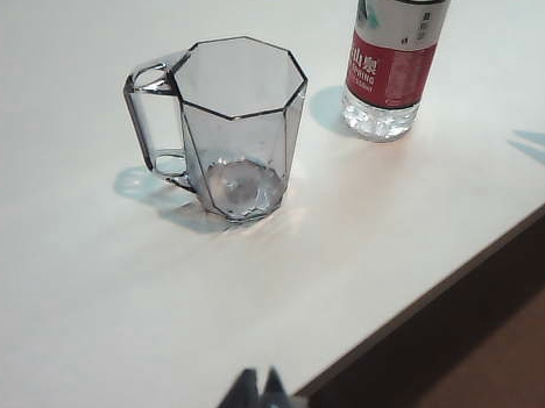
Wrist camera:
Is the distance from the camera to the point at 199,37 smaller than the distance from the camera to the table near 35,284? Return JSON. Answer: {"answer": false}
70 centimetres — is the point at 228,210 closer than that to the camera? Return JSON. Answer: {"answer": true}
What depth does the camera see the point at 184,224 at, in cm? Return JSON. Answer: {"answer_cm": 36.8}
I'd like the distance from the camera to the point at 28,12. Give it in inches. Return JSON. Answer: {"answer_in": 21.0}
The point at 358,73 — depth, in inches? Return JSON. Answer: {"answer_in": 15.6}
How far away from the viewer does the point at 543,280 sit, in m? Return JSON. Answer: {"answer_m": 1.243}
